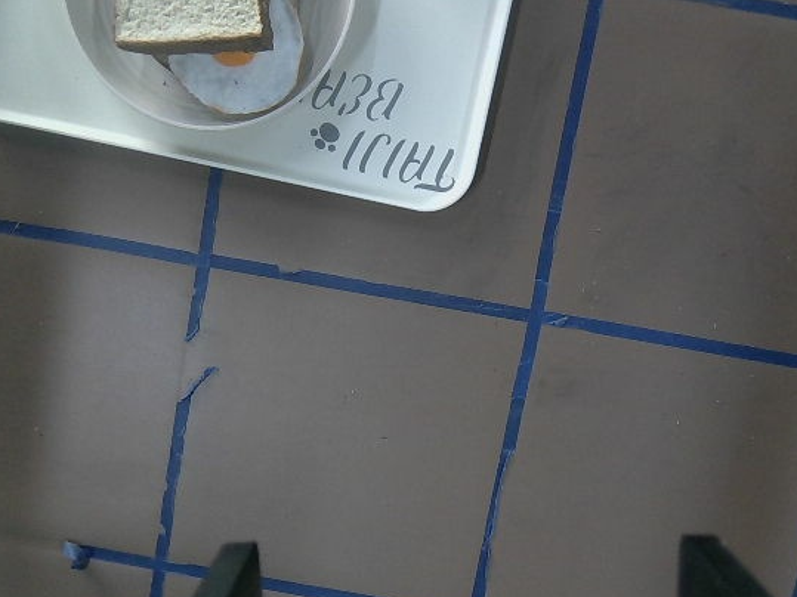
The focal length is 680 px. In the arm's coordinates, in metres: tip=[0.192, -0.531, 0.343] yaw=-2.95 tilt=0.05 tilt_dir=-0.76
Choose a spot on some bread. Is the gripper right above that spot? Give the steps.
Bread: pixel (182, 2)
Spot straight below the gripper: (447, 362)
Error right in the picture ~ -0.156 m
Error up in the picture ~ 0.232 m
Picture right, in the arm's axes = (cos(yaw), sin(yaw)) = (cos(-2.95), sin(-2.95)) = (-0.982, -0.190)
Picture up, in the arm's axes = (-sin(yaw), cos(yaw)) = (0.190, -0.982)
Move = error right * picture right + error up * picture up = -0.156 * (-0.982, -0.190) + 0.232 * (0.190, -0.982) = (0.197, -0.198) m
New position = tip + move = (0.192, -0.531) + (0.197, -0.198) = (0.389, -0.729) m
Length of the move = sqrt(0.197**2 + (-0.198)**2) = 0.279 m
Lined up (within 0.02 m)? 0.279 >= 0.02, so no
